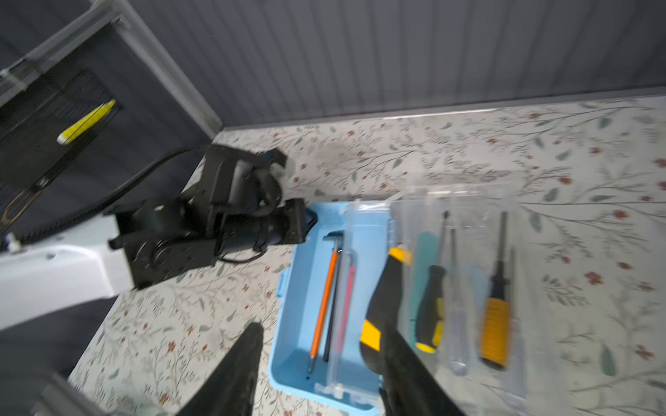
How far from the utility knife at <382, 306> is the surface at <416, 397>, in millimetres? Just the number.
249
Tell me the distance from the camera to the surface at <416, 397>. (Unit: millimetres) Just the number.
60
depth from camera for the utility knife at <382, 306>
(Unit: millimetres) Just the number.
293
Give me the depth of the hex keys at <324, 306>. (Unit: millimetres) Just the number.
391
